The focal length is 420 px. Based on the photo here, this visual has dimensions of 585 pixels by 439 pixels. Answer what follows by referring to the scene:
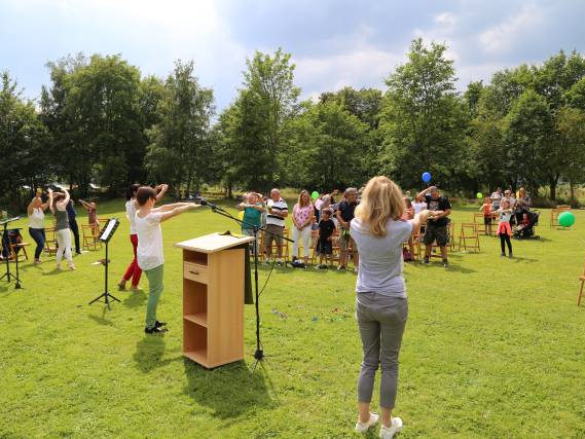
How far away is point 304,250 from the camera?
12329 millimetres

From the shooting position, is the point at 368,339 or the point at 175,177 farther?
the point at 175,177

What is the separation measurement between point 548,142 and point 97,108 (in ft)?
150

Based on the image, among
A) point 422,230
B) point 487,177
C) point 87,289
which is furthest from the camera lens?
point 487,177

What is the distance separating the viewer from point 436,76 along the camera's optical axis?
148 ft

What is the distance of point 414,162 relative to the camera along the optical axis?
4558 cm

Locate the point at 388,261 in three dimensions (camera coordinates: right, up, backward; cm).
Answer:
(83, -37, -371)

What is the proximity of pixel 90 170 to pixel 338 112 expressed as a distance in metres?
29.4

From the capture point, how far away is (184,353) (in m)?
5.61

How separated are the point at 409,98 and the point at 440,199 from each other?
37161mm

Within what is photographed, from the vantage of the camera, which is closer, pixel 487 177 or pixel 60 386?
pixel 60 386

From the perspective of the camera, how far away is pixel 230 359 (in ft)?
17.8

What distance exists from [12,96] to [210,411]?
4619cm

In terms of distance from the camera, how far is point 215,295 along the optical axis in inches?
200

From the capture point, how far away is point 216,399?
180 inches

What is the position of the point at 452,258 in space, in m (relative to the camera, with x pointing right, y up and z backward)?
(5.11, -1.25, -13.69)

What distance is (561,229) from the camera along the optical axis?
21.4 m

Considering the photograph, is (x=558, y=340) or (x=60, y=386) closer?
(x=60, y=386)

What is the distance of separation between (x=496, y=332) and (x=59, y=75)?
51562 millimetres

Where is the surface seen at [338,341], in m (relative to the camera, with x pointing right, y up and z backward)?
(0.68, -1.80, -6.25)

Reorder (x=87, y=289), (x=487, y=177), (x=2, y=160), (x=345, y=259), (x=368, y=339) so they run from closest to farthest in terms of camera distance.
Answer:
(x=368, y=339), (x=87, y=289), (x=345, y=259), (x=2, y=160), (x=487, y=177)

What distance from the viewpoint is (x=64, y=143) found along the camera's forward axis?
43171 millimetres

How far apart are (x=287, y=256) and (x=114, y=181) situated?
127 feet
